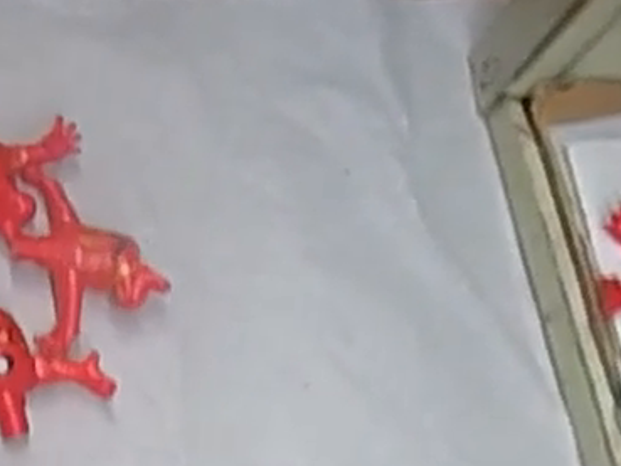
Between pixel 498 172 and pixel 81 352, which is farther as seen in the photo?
pixel 498 172

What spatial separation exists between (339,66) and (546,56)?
0.053 m

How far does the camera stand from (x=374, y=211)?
1.117ft

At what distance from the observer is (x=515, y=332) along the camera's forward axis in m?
0.340

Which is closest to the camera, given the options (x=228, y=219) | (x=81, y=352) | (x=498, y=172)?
(x=81, y=352)

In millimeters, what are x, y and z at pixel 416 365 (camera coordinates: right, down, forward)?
(26, 34, 329)

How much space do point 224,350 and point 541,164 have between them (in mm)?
101

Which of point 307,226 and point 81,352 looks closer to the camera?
point 81,352

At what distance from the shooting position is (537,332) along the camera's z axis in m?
0.339

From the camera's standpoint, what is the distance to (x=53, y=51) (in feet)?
1.081

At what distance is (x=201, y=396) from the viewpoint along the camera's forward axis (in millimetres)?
305

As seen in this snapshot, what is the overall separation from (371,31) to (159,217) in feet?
0.283

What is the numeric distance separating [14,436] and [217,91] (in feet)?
0.367

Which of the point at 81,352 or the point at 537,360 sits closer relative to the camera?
the point at 81,352

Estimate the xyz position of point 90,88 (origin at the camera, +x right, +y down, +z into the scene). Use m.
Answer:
(-0.058, -0.039, 0.328)

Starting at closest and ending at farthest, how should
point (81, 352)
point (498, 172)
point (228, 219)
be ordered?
point (81, 352)
point (228, 219)
point (498, 172)

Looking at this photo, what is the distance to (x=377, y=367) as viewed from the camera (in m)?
0.325

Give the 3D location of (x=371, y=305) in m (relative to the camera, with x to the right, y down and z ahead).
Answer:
(0.015, 0.019, 0.331)

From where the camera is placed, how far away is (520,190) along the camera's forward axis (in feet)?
1.157

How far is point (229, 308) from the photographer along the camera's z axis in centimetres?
31.7

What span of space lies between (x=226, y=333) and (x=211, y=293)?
0.011 metres

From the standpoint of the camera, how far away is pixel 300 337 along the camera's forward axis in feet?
1.055

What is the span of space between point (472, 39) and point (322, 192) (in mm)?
73
